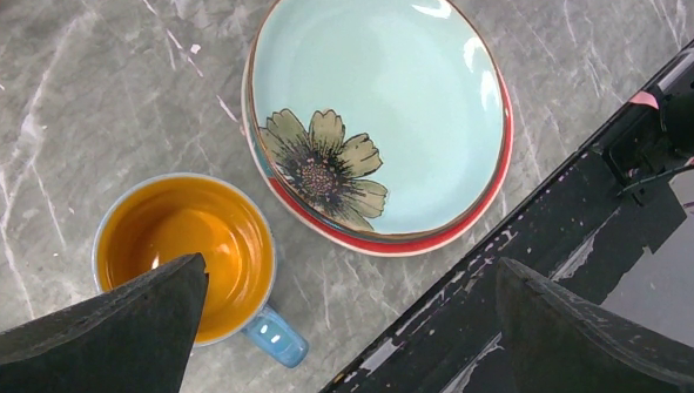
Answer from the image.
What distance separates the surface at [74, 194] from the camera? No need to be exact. 13 inches, roughly.
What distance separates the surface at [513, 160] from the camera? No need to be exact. 18 inches, roughly.
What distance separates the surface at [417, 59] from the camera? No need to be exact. 15 inches, roughly.
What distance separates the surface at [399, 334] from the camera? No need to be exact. 15 inches, roughly.
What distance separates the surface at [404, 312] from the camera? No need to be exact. 16 inches, roughly.
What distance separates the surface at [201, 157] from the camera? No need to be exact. 14 inches, roughly.
